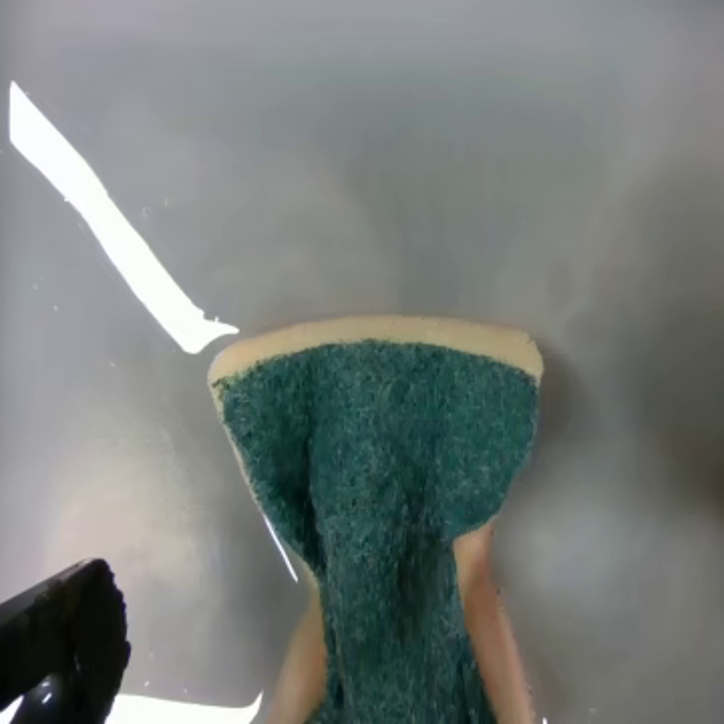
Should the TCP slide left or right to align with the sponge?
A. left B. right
A
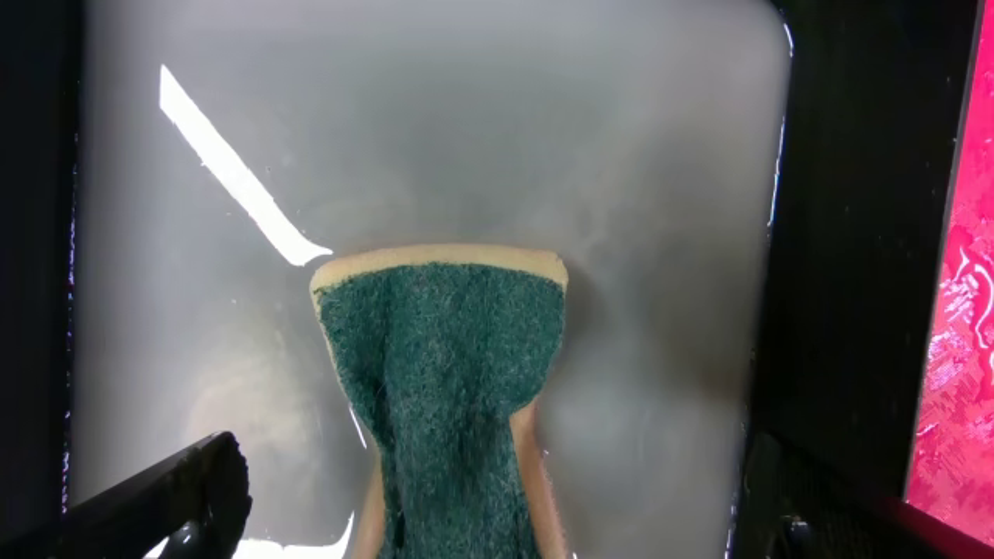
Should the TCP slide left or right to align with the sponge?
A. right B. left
B
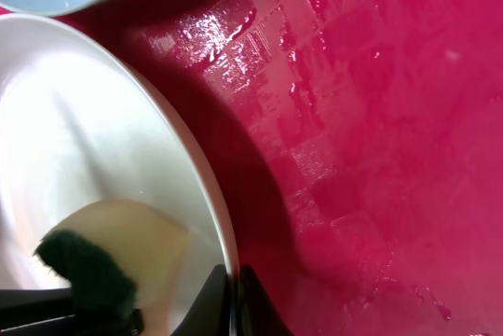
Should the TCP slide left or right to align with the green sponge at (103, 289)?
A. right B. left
B
